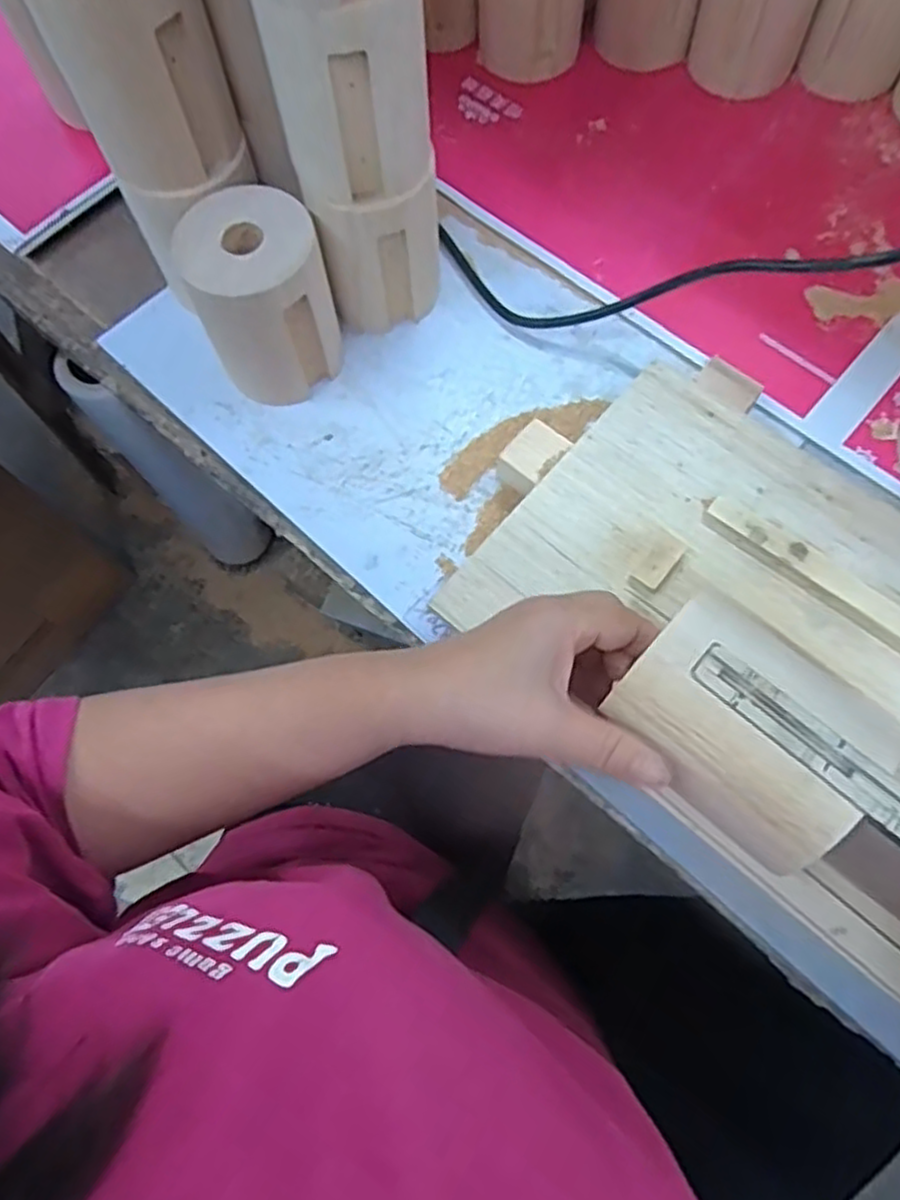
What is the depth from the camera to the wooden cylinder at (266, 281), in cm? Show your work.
Edge pixels: (212, 193), (308, 398)
Actual span across the line of sight ≈ 13.8 cm
Apparent span = √((308 - 212)² + (398 - 193)²) = 226 px
Focal length ≈ 740 px
Depth = focal length × actual span / apparent span = 740 × 13.8 / 226 = 45.2 cm
